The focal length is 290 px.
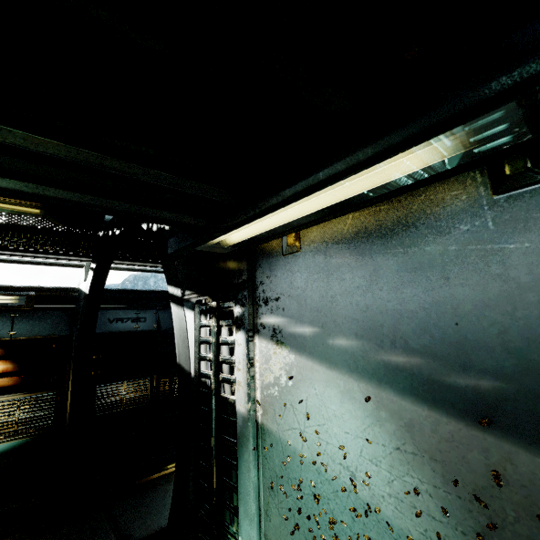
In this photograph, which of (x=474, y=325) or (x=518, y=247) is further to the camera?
(x=474, y=325)

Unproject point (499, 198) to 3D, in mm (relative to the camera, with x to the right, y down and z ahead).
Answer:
(728, -227, 898)

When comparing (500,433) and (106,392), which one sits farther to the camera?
(106,392)

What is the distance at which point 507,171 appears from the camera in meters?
0.89

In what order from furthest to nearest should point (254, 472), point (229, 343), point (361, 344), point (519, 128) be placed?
point (229, 343), point (254, 472), point (361, 344), point (519, 128)

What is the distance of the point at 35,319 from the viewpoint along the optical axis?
6815mm

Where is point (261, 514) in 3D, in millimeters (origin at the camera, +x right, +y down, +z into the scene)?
(-42, 1338, 1644)

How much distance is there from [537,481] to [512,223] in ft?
2.37

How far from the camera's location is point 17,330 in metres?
6.60

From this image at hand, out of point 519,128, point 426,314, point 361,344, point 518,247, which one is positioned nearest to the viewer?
point 519,128

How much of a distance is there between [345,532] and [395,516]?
284 mm

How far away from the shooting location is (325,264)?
4.66 feet

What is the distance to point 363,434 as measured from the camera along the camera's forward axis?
120 centimetres

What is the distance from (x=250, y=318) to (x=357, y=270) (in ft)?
2.64

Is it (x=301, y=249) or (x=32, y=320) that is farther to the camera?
(x=32, y=320)

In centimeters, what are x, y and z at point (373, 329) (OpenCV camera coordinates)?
(43, 25, 120)

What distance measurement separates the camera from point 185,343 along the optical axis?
8.05 ft

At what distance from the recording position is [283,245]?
1.67 meters

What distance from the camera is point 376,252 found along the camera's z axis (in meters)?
1.21

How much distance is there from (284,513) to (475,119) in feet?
6.09

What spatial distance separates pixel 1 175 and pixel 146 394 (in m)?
8.47

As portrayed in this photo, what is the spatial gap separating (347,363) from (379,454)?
35 cm

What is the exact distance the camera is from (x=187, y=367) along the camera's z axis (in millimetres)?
2392
